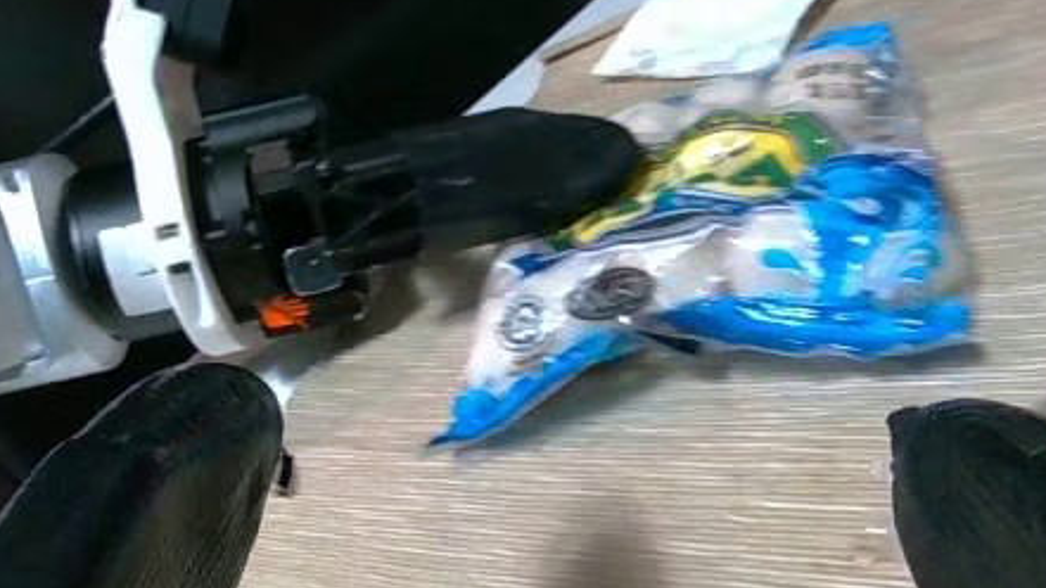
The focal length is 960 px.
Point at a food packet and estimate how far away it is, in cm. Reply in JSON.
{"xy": [781, 224], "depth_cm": 18.0}
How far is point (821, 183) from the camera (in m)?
0.188
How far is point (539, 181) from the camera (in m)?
0.229
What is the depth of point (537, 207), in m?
0.229
